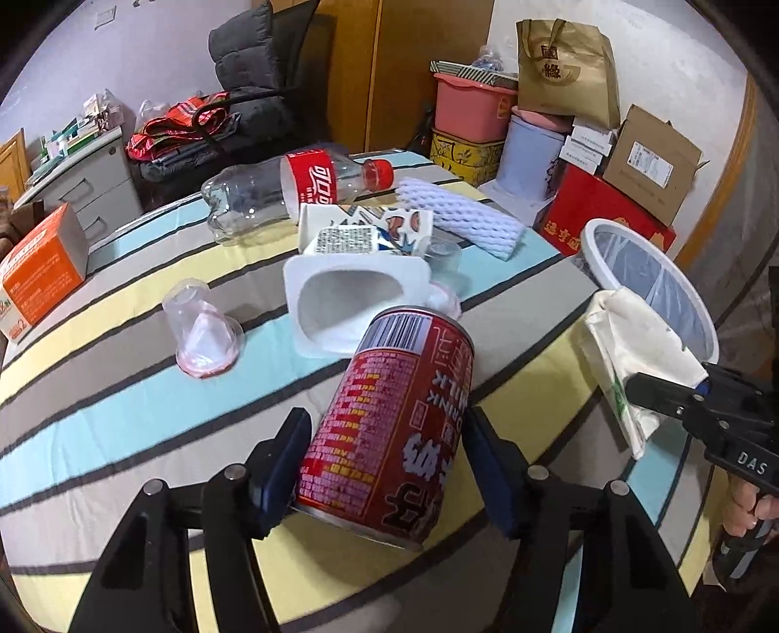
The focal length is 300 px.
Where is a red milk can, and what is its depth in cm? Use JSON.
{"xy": [389, 414], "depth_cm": 8.9}
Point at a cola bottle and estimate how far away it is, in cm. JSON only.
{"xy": [291, 190], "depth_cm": 18.9}
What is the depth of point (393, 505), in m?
0.072
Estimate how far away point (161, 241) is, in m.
0.211
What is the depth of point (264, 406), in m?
0.137
